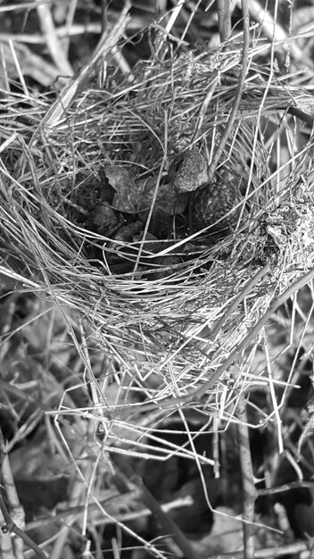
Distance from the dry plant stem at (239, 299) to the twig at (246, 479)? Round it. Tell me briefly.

It comes to 11 centimetres.

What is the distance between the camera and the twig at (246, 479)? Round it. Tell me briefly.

Somewhere near 41 centimetres.

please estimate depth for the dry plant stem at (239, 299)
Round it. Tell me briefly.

Maybe 32 centimetres.

